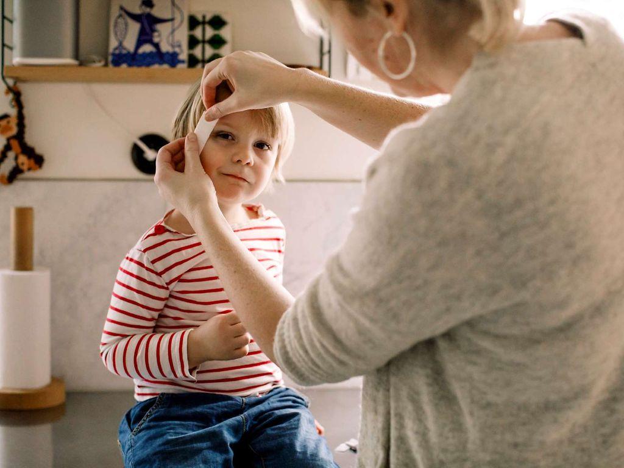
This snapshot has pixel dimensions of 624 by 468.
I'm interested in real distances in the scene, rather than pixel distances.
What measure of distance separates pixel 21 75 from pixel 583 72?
1304 mm

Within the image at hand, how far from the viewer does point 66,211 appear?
1.55 meters

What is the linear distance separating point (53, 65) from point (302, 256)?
75cm

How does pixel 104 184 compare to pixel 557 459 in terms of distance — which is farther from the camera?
pixel 104 184

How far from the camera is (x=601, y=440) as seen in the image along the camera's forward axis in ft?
1.92

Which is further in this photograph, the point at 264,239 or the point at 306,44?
the point at 306,44

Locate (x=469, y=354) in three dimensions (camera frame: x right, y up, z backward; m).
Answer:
(0.14, -0.11, -0.56)

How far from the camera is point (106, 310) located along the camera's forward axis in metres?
1.58

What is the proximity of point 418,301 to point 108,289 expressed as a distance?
4.04 feet

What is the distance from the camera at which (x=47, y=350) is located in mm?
1454

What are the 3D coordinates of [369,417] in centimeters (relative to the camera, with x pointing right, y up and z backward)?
(6, -19, -66)

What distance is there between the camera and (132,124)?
1.53 metres

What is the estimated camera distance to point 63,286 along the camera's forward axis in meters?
1.57

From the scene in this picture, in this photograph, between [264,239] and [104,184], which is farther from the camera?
[104,184]

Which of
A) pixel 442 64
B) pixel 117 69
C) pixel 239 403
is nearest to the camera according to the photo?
pixel 442 64

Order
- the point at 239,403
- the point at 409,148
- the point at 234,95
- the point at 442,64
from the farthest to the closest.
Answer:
the point at 239,403 → the point at 234,95 → the point at 442,64 → the point at 409,148

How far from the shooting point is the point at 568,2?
142 cm

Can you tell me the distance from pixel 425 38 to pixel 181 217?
63 centimetres

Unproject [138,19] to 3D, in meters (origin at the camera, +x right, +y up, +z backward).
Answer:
(-0.41, 0.51, -1.48)

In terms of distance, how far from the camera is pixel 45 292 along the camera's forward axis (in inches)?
56.2

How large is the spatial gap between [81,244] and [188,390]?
2.31 ft

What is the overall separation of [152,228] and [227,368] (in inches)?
10.5

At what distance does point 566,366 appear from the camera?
54 cm
